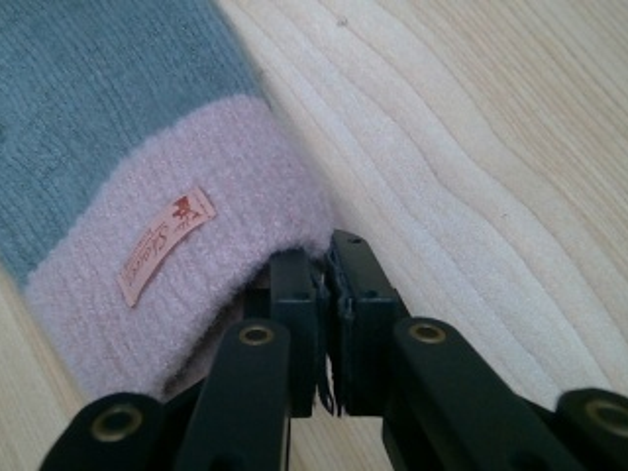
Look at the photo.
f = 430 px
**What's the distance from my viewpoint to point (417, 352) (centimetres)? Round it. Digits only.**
7

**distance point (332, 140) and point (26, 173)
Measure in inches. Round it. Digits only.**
4

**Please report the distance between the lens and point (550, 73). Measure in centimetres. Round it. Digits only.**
16

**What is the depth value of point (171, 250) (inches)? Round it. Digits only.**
4

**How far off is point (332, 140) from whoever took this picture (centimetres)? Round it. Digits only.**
15

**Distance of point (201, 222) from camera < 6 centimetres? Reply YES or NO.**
NO

